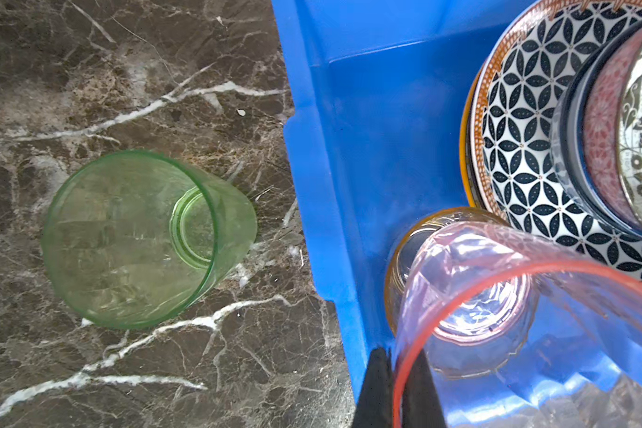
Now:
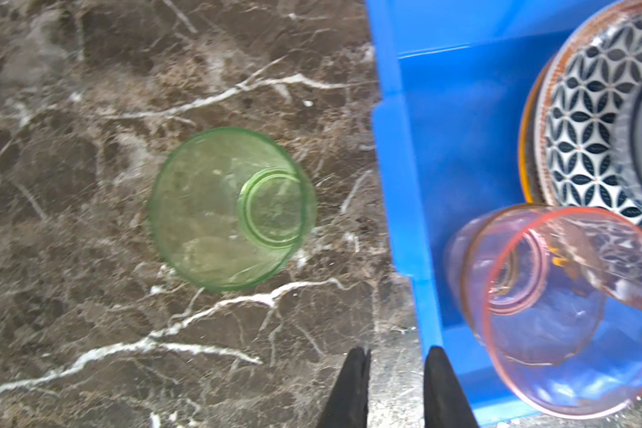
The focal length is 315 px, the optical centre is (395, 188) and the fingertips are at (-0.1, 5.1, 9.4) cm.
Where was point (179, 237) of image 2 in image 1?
[88, 272]
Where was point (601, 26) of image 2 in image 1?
[534, 20]
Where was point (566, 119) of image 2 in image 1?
[507, 116]
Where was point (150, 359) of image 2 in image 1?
[85, 394]
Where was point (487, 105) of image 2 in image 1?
[430, 105]
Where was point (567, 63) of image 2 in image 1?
[503, 60]
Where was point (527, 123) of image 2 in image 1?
[466, 124]
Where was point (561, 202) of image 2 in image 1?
[503, 204]
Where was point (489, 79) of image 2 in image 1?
[431, 78]
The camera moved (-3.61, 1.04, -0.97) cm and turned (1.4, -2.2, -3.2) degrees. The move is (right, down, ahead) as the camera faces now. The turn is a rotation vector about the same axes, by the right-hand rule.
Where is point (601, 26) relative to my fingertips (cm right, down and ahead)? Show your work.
Same point in image 1: (534, 20)
Lens distortion: small
Without the rotation = (534, 20) rotated by (-1.4, 2.2, 3.2) degrees = (556, 35)
Parallax in x = 556 - 601 = -45 px
Pixels from centre = 556 - 395 = 161 px
Depth = (focal length · move right - pixels from centre · move ahead) / parallax = (315 · (-3.61) - 161 · (-0.97)) / (-45) = (-1137.15 - (-156.17)) / (-45) = -980.98 / (-45) = 21.8 cm
Right of the camera ≈ 14.3 cm
Down from the camera ≈ -10.5 cm
From the fingertips = (right, down, depth) - fingertips = (14.3, -10.5, 21.8) - (-0.1, 5.1, 9.4) = (14.4, -15.6, 12.4) cm
If I closed now, would that point be between the fingertips? no
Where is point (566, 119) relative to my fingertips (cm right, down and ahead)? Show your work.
Same point in image 1: (507, 116)
Lens distortion: small
Without the rotation = (507, 116) rotated by (-1.4, 2.2, 3.2) degrees = (524, 130)
Parallax in x = 524 - 566 = -42 px
Pixels from centre = 524 - 395 = 129 px
Depth = (focal length · move right - pixels from centre · move ahead) / parallax = (315 · (-3.61) - 129 · (-0.97)) / (-42) = (-1137.15 - (-125.13)) / (-42) = -1012.02 / (-42) = 24.1 cm
Right of the camera ≈ 13.1 cm
Down from the camera ≈ -5.0 cm
From the fingertips = (right, down, depth) - fingertips = (13.1, -5.0, 24.1) - (-0.1, 5.1, 9.4) = (13.2, -10.1, 14.7) cm
If I closed now, would that point be between the fingertips? no
